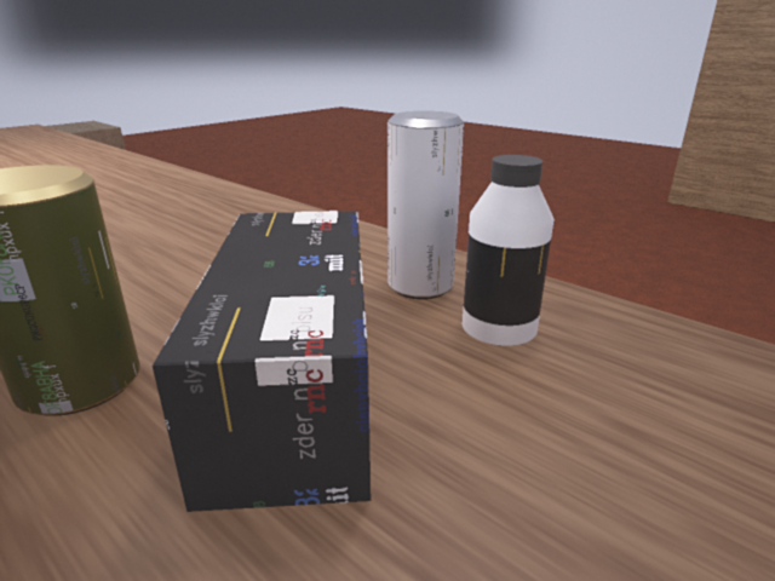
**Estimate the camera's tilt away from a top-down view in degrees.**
64°

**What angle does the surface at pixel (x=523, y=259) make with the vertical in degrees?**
0°

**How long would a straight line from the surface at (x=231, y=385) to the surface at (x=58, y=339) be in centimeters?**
12.4 centimetres

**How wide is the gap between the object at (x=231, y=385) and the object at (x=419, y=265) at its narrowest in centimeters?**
3.5 centimetres

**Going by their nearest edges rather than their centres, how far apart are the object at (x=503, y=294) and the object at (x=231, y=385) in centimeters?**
7.1 centimetres

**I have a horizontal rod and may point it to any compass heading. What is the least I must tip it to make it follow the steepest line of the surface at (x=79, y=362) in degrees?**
90°

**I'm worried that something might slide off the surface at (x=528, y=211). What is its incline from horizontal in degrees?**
60°

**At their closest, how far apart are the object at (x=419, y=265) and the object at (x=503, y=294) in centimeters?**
2.9 centimetres

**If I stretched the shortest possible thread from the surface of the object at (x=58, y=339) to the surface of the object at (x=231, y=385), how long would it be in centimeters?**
5.4 centimetres

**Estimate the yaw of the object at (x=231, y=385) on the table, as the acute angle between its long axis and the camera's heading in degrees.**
4°

